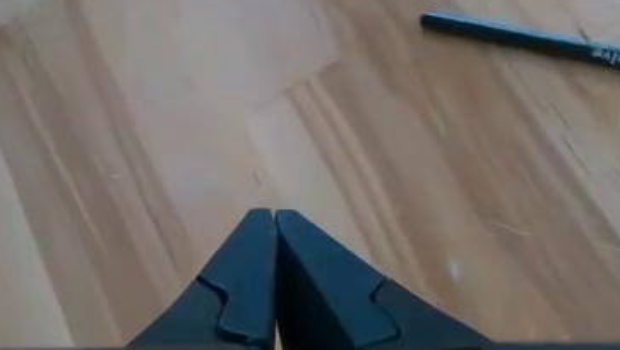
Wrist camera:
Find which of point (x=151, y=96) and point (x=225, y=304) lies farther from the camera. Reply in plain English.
In terms of distance to the camera, between point (x=151, y=96) and point (x=225, y=304) the larger belongs to point (x=151, y=96).
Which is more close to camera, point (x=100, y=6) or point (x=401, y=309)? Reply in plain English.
Between point (x=100, y=6) and point (x=401, y=309), the one closer to the camera is point (x=401, y=309).
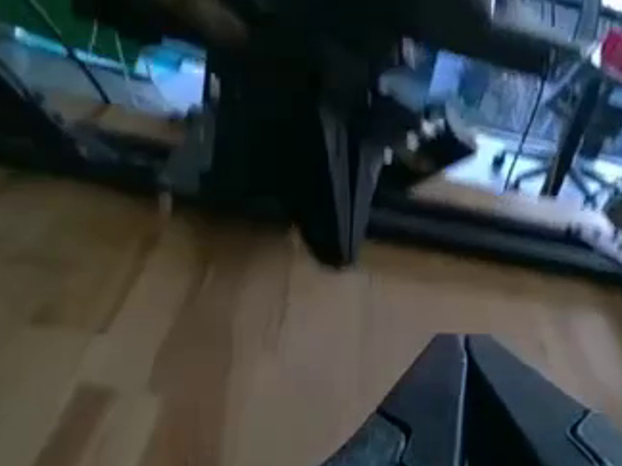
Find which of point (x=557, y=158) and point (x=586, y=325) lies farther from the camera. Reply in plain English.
In terms of distance to the camera, between point (x=557, y=158) and point (x=586, y=325) the larger belongs to point (x=557, y=158).
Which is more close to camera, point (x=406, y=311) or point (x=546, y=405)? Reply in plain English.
Between point (x=406, y=311) and point (x=546, y=405), the one closer to the camera is point (x=546, y=405).
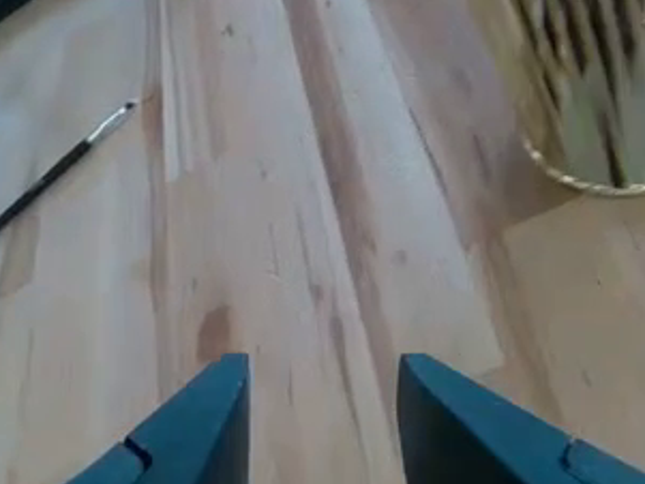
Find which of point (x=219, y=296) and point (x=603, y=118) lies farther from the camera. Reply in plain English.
In terms of distance to the camera, between point (x=219, y=296) and point (x=603, y=118) the larger belongs to point (x=219, y=296).
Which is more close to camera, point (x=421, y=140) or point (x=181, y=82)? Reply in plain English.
Between point (x=421, y=140) and point (x=181, y=82), the one closer to the camera is point (x=421, y=140).
